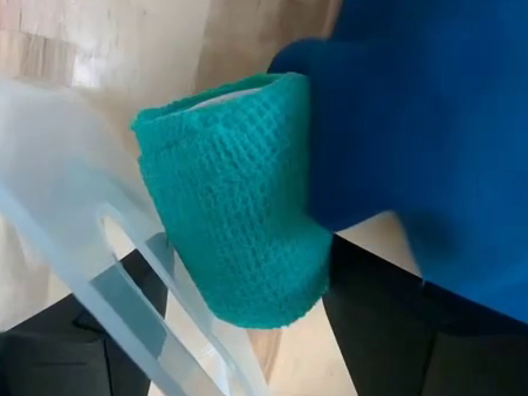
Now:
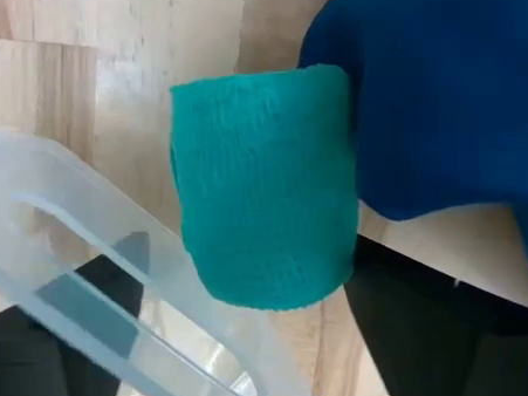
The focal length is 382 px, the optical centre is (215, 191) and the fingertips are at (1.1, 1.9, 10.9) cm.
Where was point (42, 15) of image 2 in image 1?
[29, 10]
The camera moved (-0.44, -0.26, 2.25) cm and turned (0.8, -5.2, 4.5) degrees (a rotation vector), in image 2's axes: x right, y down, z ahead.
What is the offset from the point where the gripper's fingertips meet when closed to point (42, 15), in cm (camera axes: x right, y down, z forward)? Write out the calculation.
In image 1: (29, 10)
Lens distortion: small
With the camera's turn undone = (29, 10) rotated by (-0.8, 5.2, -4.5) degrees = (59, 37)
Shift in y = 37 − 15 = 22 px
Pixels from centre = 37 − 191 = -154 px
Depth = (focal length × move down − pixels from centre × move ahead) / shift = (382 × (-0.26) − (-154) × 2.25) / 22 = (-99.32 − (-346.5)) / 22 = 247.18 / 22 = 11.2 cm
Right of the camera = (x − centre x) × depth / focal length = (42 − 215) × 11.2 / 382 = -5.1 cm
Down from the camera = (y − centre y) × depth / focal length = (15 − 191) × 11.2 / 382 = -5.2 cm
From the fingertips = (right, down, depth) − fingertips = (-5.1, -5.2, 11.2) − (1.1, 1.9, 10.9) = (-6.2, -7.1, 0.3) cm
Between the fingers? no
